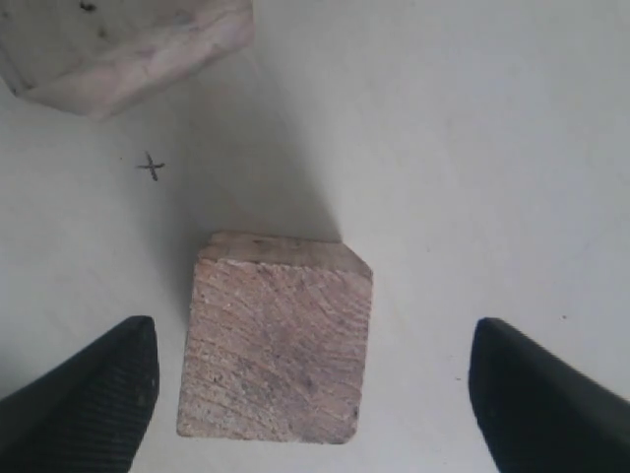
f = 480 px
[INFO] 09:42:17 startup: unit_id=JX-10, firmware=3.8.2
1. Guess how far the small pencil cross at x=151, y=165 is from the lens. Use cm.
17.3 cm.
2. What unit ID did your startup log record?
JX-10
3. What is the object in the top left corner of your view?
Part of a wooden block
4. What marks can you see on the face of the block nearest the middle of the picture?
Rough diagonal saw marks
5. what depth is the spot at x=201, y=111 at
Use cm.
17.3 cm.
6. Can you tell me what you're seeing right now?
Two wooden blocks, one only partly in view, sit on a pale surface with a small dark cross drawn on it, and two dark gripper fingers show at the bottom corners.
